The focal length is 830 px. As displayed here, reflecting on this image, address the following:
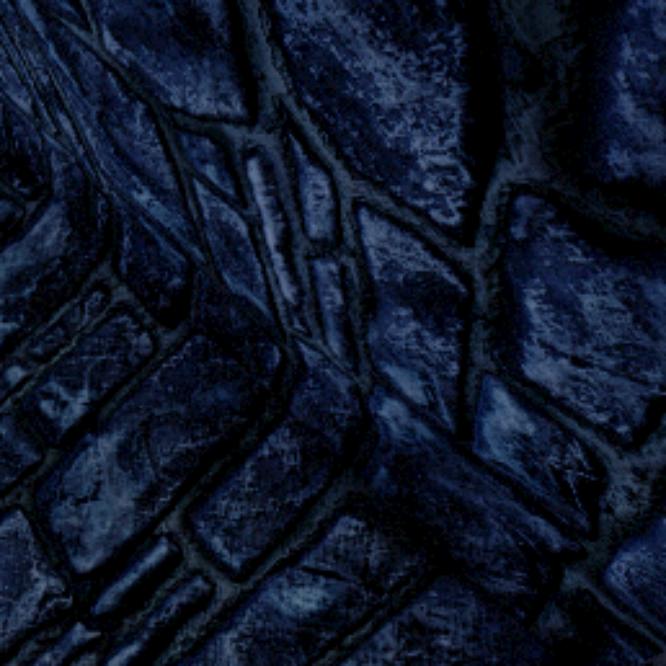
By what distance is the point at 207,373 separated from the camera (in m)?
3.89

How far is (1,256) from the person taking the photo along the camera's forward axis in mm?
4392

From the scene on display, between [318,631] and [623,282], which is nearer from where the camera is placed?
[623,282]

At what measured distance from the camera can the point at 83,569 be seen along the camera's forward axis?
11.7ft

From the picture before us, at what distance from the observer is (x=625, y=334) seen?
163 centimetres

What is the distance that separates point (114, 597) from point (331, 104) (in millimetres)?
2543

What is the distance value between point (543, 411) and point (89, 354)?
259 cm

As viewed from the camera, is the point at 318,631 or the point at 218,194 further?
the point at 318,631

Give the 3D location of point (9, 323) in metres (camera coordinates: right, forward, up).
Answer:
(-1.74, 4.18, 0.05)

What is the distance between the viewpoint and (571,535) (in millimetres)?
2571

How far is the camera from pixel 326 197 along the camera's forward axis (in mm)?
2125

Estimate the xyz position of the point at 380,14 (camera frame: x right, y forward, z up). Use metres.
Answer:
(0.07, 1.44, 0.54)

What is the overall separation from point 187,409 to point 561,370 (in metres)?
2.32

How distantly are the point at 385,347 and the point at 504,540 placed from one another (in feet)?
3.11

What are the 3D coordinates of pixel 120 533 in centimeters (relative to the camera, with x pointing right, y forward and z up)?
(-96, 362, -90)

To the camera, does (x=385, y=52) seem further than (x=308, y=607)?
No

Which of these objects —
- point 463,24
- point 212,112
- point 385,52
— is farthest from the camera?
point 212,112

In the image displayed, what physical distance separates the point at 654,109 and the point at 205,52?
118cm

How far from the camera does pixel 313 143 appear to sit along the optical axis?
1.96 meters

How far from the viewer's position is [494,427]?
2.41m

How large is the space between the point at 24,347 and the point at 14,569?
1.15 meters

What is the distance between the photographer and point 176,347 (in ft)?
13.0

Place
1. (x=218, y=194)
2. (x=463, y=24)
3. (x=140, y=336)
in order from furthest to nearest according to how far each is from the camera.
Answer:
1. (x=140, y=336)
2. (x=218, y=194)
3. (x=463, y=24)
